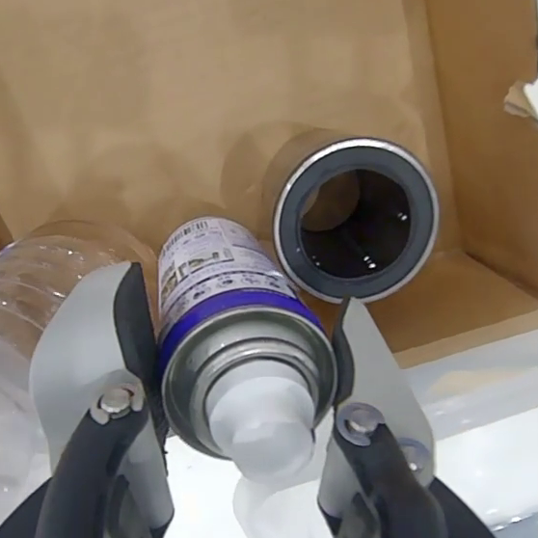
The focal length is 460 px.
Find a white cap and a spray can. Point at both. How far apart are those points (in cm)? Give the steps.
White cap: at (262, 408), depth ≈ 9.9 cm
Spray can: at (245, 359), depth ≈ 10.6 cm
Gap in the image plane ≈ 1.1 cm
Depth gap = 10.6 − 9.9 = 0.7 cm
Straight-line distance = √(gap in the image plane² + depth gap²) = √(1.1² + 0.7²) = 1.3 cm
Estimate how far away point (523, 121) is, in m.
0.142
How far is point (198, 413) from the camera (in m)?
0.110
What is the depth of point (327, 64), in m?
0.182
